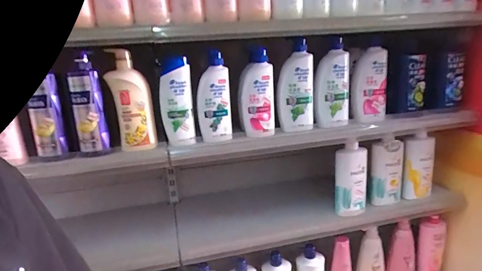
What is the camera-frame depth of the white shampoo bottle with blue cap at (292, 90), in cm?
83.5
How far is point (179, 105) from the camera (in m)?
0.72
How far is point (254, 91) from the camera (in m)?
0.78
